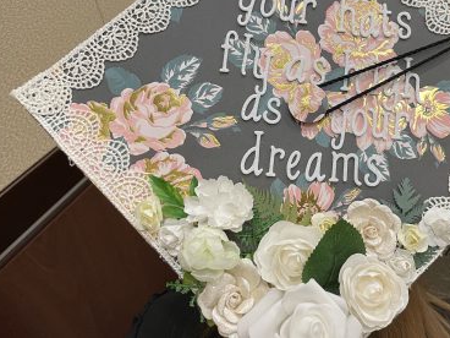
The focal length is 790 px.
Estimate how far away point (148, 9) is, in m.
0.512
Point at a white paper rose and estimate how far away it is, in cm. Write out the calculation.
Location: (372, 290)
Opposite edges: (349, 257), (391, 320)
Span in pixels = √((391 - 349)² + (320 - 257)²) = 76 px
Real span ≈ 4.0 cm
Depth = focal length × real span / span in pixels = 790 × 4.0 / 76 = 41.6 cm
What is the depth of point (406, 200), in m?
0.492
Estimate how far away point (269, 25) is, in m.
0.526
